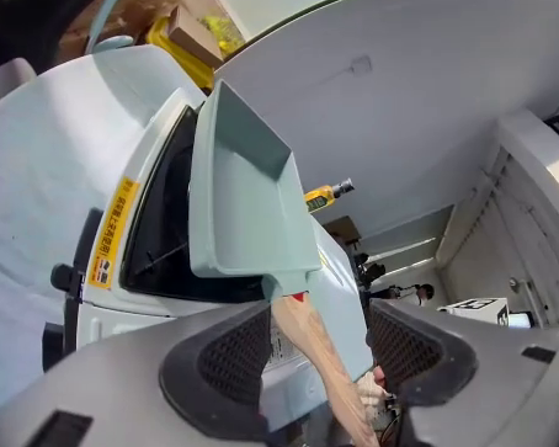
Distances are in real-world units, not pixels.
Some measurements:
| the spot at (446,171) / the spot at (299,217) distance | 76.0 inches |
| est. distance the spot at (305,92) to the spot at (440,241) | 164.5 inches |
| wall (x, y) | (445,85) |
